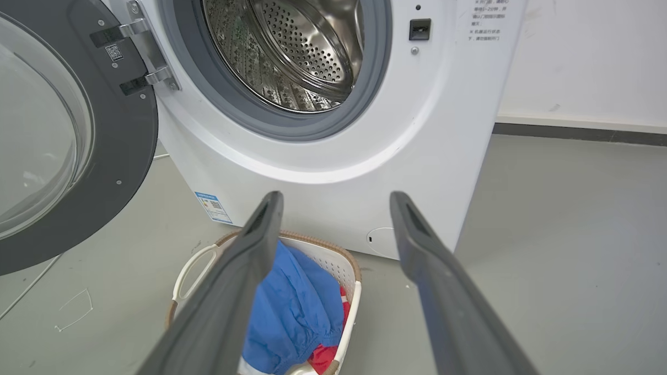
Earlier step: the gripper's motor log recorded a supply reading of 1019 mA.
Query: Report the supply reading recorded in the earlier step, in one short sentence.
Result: The recorded supply reading was 1019 mA.
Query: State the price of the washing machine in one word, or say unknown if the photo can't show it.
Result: Unknown
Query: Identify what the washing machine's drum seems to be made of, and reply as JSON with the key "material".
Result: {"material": "metal"}
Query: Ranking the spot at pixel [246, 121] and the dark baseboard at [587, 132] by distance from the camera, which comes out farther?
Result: the dark baseboard at [587, 132]
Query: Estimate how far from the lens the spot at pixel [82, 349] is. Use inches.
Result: approximately 21.9 inches
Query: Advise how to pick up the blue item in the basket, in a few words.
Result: Pinch a fold and lift slowly
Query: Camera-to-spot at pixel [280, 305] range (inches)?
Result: approximately 18.5 inches
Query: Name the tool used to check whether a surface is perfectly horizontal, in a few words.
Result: A spirit level
